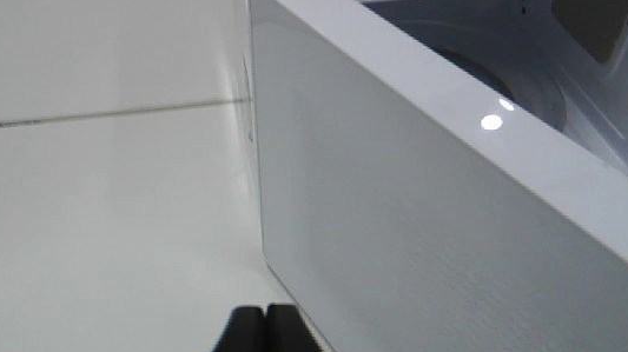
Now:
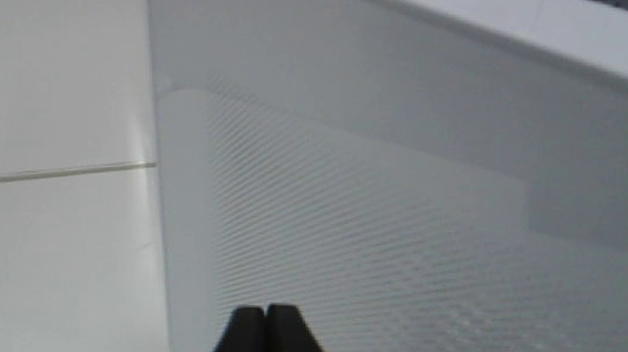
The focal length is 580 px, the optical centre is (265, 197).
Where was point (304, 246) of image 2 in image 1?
[359, 205]
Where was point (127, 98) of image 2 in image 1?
[215, 35]
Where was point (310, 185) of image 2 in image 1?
[363, 171]
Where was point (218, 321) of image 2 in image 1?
[300, 241]
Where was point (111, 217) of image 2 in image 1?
[210, 147]
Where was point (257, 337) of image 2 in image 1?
on the gripper
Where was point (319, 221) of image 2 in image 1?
[368, 193]
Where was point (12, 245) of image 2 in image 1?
[139, 169]
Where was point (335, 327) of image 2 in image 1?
[376, 253]
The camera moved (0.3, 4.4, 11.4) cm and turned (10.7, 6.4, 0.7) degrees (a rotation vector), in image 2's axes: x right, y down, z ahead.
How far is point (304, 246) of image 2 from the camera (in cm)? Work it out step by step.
Same point in image 1: (359, 205)
Lens distortion: small
With the camera's turn undone = (359, 205) rotated by (-10.7, -6.4, -0.7) degrees = (295, 313)
Shift in y = 313 - 246 = 67 px
Pixels from centre = 313 - 197 = 116 px
Depth = (focal length · move down - pixels from centre · move ahead) / shift = (580 · 4.4 - 116 · 11.4) / 67 = (2552 - 1322.4) / 67 = 1229.6 / 67 = 18.4 cm
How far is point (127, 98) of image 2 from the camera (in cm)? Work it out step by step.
Same point in image 1: (215, 35)
Lens distortion: small
With the camera's turn undone = (215, 35) rotated by (-10.7, -6.4, -0.7) degrees = (150, 147)
Shift in y = 147 - 98 = 49 px
Pixels from centre = 147 - 197 = -50 px
Depth = (focal length · move down - pixels from centre · move ahead) / shift = (580 · 4.4 - (-50) · 11.4) / 49 = (2552 - (-570)) / 49 = 3122 / 49 = 63.7 cm
